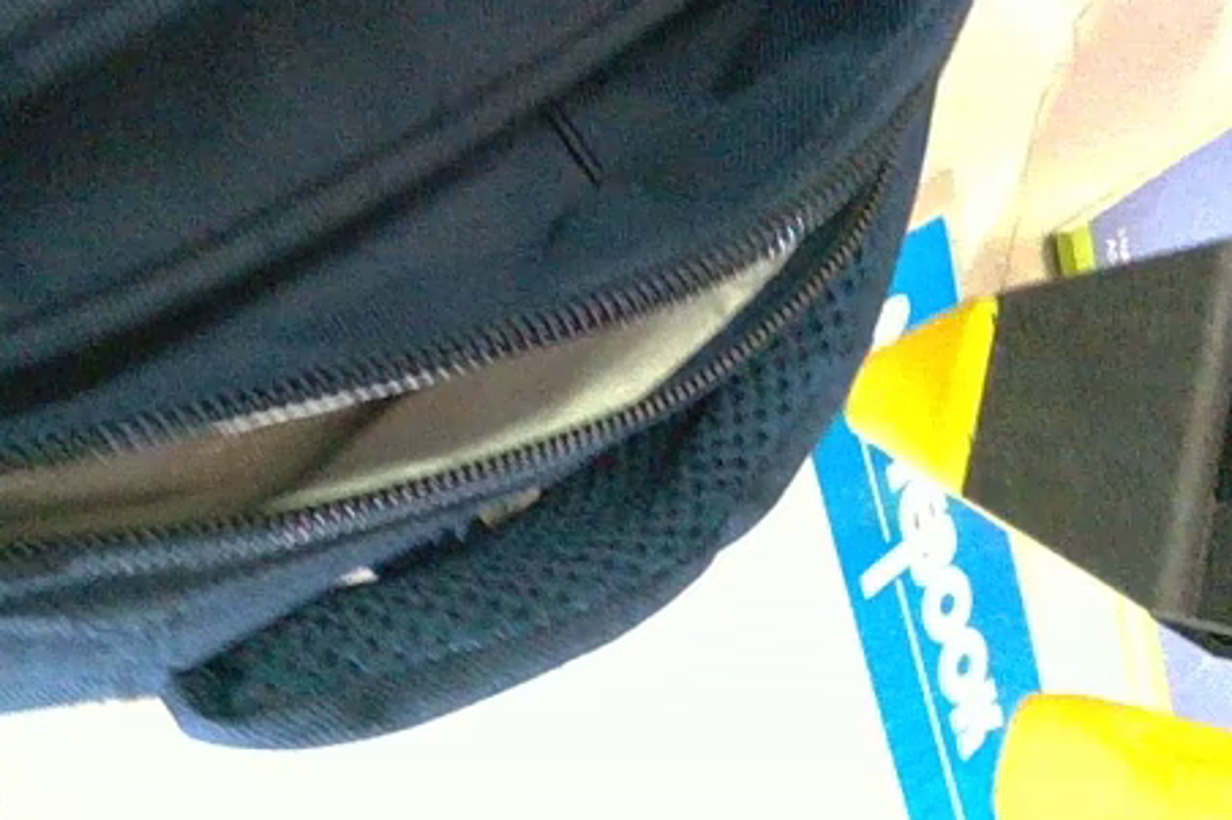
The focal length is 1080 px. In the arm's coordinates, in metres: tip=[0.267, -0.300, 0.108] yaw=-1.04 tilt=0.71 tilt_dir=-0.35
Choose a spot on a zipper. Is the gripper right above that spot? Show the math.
Zipper: at (857, 181)
Spot straight below the gripper: (272, 628)
Gap right in the picture ≈ 0.066 m
Gap up in the picture ≈ 0.057 m
Picture right, in the arm's axes = (cos(yaw), sin(yaw)) = (cos(-1.04), sin(-1.04)) = (0.506, -0.862)
Picture up, in the arm's axes = (-sin(yaw), cos(yaw)) = (0.862, 0.506)
Move = gap right × picture right + gap up × picture up = 0.066 × (0.506, -0.862) + 0.057 × (0.862, 0.506) = (0.083, -0.028) m
Target = tip + move = (0.267, -0.300) + (0.083, -0.028) = (0.350, -0.328) m
Length of the move = √(0.083² + (-0.028)²) = 0.088 m
Lined up (within 0.02 m)? 0.088 ≥ 0.02, so no
